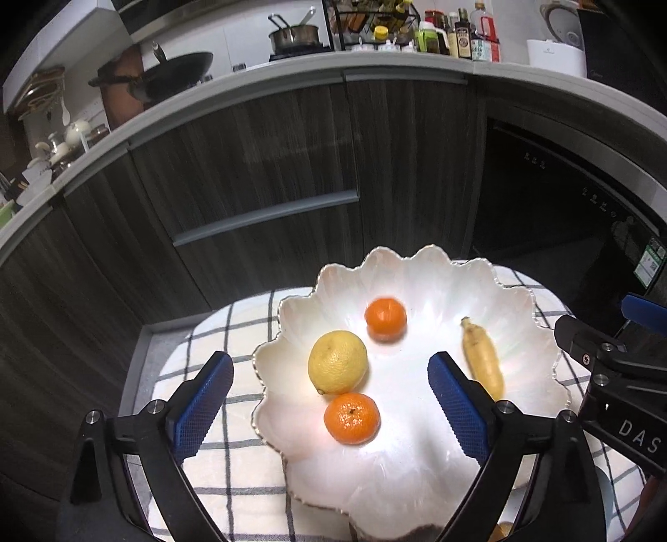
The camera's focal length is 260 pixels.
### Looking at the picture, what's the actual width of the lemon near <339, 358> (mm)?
Somewhere near 53 mm.

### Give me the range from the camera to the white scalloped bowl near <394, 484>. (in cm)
Roughly 16.4 cm from the viewpoint.

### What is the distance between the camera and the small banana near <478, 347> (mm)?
Approximately 221 mm.

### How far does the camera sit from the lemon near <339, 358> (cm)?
Depth: 21.2 cm.

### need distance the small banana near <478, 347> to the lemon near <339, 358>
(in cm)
Looks like 14.1 cm.

